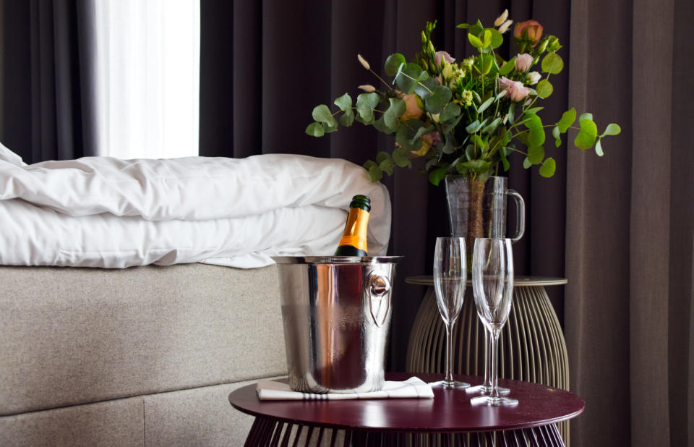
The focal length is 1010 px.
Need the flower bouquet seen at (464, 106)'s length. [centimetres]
roughly 57 cm
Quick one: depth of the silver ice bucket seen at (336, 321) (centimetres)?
roughly 140 cm
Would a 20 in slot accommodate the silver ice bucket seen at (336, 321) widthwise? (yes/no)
yes
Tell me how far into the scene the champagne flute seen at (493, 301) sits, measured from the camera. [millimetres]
roughly 1366 mm
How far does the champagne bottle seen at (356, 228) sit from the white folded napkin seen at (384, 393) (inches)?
roughly 12 in
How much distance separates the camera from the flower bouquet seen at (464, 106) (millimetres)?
roughly 1839 mm
